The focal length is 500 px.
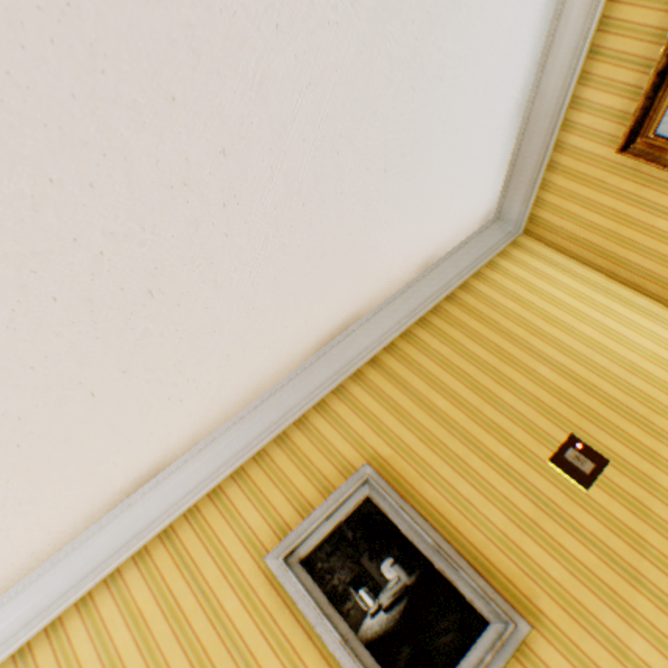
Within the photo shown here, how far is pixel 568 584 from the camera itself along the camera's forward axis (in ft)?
8.89

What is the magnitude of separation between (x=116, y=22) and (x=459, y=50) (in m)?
1.85

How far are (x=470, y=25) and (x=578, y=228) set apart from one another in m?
1.90

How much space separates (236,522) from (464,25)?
282 cm

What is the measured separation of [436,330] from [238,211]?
6.42 feet

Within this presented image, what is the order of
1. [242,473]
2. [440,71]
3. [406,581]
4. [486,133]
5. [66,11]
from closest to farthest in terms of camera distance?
1. [66,11]
2. [440,71]
3. [406,581]
4. [242,473]
5. [486,133]

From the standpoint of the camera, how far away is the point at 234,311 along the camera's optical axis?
245 cm

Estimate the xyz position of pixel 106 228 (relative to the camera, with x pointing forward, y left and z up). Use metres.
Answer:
(1.62, 0.79, 0.37)

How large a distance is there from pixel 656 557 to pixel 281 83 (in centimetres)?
282

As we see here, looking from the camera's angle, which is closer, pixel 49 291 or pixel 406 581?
pixel 49 291

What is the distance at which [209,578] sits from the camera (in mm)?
2646

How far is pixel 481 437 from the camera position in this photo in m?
3.13

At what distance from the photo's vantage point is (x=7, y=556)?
2323mm

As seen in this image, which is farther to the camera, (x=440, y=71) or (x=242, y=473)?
(x=242, y=473)

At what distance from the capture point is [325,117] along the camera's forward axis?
2073 mm

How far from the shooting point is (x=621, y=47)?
2878 mm

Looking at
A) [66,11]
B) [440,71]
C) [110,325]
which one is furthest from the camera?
[440,71]

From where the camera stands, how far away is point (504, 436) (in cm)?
314

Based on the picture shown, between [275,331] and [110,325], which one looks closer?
[110,325]

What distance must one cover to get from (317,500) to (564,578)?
1214 mm

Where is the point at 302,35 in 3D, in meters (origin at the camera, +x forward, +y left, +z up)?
(1.72, 0.12, 1.11)

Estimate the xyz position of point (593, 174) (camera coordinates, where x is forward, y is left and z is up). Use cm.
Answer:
(346, -170, 109)

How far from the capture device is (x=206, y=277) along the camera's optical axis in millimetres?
2146
